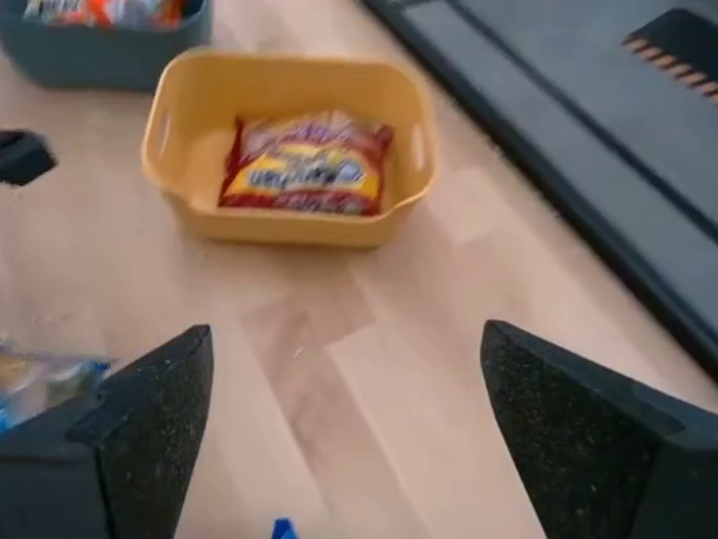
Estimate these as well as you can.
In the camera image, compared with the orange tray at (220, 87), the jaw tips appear lower.
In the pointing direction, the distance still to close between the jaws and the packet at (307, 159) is 28 centimetres.
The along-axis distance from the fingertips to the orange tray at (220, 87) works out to 34 centimetres.
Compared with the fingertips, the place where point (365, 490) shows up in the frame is lower.
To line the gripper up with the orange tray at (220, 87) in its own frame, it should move 8 centimetres to the left and 6 centimetres up.
